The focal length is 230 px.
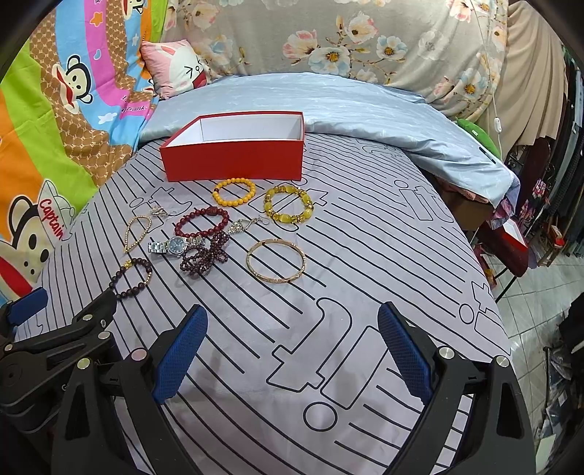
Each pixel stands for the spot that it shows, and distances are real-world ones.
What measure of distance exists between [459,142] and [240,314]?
845mm

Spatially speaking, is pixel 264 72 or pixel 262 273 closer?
pixel 262 273

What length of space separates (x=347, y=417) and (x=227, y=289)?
0.527 ft

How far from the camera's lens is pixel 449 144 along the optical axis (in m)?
0.48

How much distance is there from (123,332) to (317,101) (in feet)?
2.48

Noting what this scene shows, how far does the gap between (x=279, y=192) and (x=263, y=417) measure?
27.6 cm

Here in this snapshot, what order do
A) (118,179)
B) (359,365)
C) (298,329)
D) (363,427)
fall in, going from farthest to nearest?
(118,179), (298,329), (359,365), (363,427)

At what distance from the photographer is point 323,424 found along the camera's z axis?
13.2cm

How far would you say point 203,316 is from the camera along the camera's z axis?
0.11 metres

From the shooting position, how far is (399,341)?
8.5 centimetres

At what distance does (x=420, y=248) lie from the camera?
0.25 meters

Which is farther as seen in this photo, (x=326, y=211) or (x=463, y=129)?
(x=463, y=129)

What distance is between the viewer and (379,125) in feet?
1.63

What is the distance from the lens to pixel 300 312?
0.20 metres

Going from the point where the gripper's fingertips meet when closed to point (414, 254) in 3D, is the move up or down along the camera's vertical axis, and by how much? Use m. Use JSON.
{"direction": "up", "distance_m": 0.027}

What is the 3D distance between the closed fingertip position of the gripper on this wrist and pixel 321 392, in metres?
0.08

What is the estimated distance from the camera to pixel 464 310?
0.639ft

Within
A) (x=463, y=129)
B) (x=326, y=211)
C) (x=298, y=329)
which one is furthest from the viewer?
(x=463, y=129)

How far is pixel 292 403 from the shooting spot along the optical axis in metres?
0.14

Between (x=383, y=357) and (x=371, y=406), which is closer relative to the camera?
(x=371, y=406)

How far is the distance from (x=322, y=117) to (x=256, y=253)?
412 millimetres

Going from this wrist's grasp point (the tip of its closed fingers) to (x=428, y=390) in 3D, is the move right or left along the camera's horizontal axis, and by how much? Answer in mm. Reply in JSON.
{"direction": "right", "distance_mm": 45}

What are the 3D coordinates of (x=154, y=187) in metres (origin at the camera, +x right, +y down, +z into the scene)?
(-0.237, -0.100, 0.328)

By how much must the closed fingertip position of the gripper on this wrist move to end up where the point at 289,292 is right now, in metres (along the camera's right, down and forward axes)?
(-0.005, 0.007, 0.085)

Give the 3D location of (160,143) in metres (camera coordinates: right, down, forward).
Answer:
(-0.340, -0.262, 0.465)

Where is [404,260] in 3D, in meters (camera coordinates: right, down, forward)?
(0.130, 0.017, 0.242)
